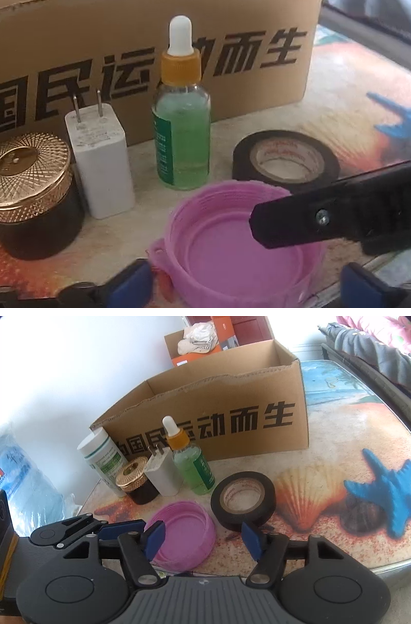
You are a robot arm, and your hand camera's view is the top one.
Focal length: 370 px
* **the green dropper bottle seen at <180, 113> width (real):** 28 mm
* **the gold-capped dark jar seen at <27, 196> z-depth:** 133 mm
